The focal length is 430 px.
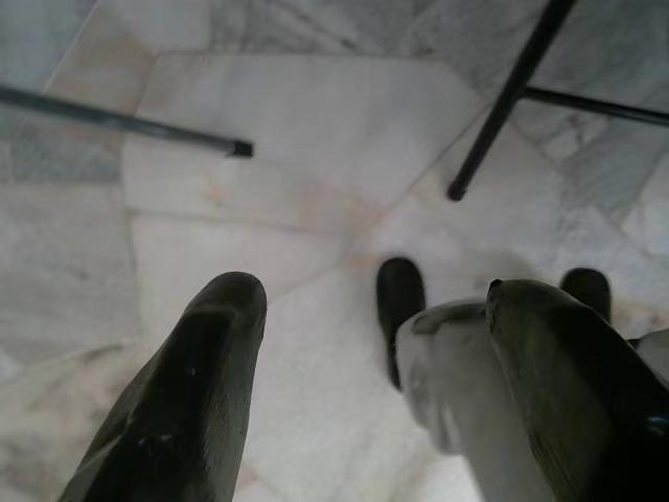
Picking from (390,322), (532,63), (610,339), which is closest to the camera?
(610,339)

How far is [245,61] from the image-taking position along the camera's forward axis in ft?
2.083

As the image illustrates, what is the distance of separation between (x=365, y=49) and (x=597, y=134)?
0.362m

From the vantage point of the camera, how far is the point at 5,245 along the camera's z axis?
650 mm

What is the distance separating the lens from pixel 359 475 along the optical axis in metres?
0.647

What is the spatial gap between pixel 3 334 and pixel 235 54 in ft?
1.839

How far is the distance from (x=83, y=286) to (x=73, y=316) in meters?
0.050

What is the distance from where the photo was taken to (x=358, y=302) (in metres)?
0.639

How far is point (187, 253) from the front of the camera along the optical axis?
2.113ft

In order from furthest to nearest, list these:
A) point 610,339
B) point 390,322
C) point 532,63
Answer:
point 390,322
point 532,63
point 610,339

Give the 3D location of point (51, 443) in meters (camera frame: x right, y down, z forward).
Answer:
(-0.451, 0.303, 0.664)

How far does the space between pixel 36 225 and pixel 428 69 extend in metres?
0.639

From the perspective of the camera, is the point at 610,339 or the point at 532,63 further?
the point at 532,63

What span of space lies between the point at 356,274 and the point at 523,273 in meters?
0.247

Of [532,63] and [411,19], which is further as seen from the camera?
[411,19]

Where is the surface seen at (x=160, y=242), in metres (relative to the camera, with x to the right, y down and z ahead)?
(-0.271, -0.014, 0.644)

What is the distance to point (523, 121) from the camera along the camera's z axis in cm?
62.0

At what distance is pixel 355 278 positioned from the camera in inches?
25.12

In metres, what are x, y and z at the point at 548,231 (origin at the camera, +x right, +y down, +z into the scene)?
(0.310, -0.029, 0.627)

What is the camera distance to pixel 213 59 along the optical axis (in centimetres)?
63.6

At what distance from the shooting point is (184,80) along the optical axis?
63.7cm

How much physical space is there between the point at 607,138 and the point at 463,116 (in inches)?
8.38

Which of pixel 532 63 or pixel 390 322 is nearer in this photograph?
pixel 532 63
